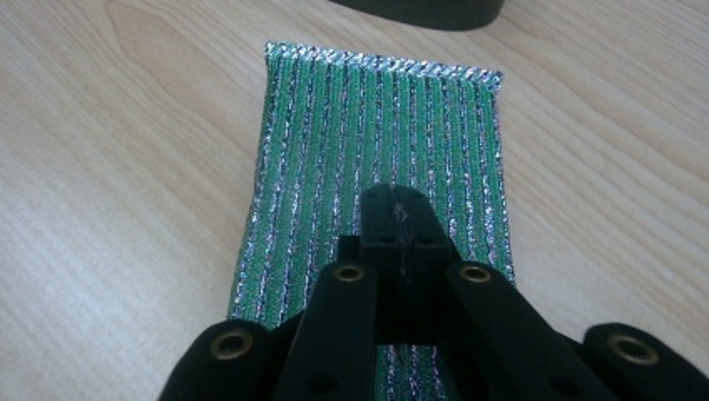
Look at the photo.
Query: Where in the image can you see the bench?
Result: [117, 167]
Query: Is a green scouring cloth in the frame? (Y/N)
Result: Y
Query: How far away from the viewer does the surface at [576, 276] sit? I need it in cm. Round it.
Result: Close to 13 cm.
